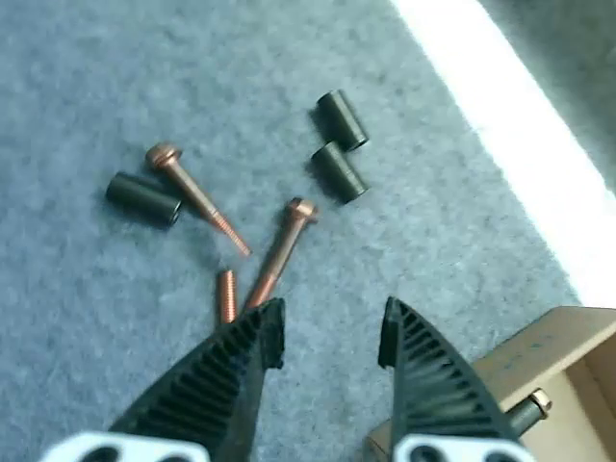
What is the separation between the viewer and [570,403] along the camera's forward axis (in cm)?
27.3

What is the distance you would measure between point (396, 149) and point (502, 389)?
14.8 cm

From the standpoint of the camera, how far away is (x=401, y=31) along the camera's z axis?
0.29 meters

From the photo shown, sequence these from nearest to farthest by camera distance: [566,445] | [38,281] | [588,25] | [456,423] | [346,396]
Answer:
[456,423] < [38,281] < [346,396] < [566,445] < [588,25]

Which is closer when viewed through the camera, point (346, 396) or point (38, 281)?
point (38, 281)

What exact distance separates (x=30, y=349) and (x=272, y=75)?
193 mm

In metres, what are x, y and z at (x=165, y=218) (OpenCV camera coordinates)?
(-0.078, -0.007, 0.219)

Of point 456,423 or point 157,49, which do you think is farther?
point 157,49

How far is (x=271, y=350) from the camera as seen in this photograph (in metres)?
0.12

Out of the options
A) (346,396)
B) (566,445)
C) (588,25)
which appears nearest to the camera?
(346,396)

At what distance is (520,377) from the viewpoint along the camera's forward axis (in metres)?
0.22

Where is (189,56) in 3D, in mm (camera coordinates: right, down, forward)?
(-74, -100, 249)

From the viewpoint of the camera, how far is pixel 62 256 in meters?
0.22

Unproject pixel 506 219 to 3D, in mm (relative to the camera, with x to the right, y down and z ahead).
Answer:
(122, -8, 283)

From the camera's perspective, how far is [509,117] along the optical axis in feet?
0.97

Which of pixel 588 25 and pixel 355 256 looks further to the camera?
pixel 588 25

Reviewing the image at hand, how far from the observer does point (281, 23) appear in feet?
0.87

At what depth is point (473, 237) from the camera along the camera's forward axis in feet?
0.90

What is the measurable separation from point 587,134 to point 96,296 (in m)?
0.33

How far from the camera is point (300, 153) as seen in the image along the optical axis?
0.839 ft

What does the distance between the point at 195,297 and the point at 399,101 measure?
17.3 cm

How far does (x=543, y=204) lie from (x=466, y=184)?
5.8cm

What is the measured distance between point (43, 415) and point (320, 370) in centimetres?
13.6
